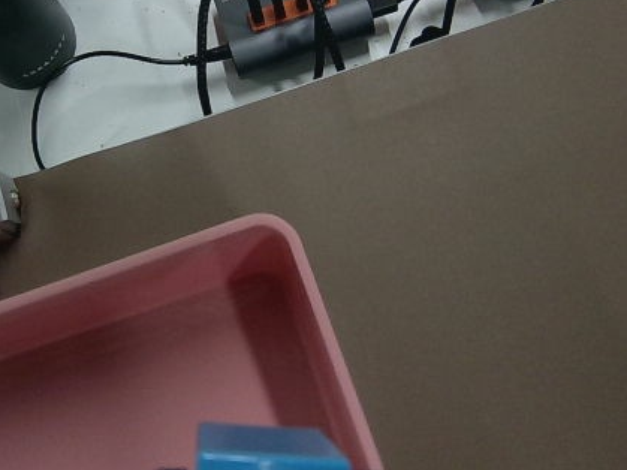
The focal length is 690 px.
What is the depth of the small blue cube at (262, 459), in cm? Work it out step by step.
Real size ~ 3.2 cm
Opposite edges: (196, 459), (347, 459)
Apparent size = 347 - 196 = 151 px
Distance from the camera = focal length * real size / apparent size = 690 * 3.2 / 151 = 14.6 cm
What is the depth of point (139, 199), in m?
0.353
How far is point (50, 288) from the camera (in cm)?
24.5
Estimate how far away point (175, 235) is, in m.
0.346
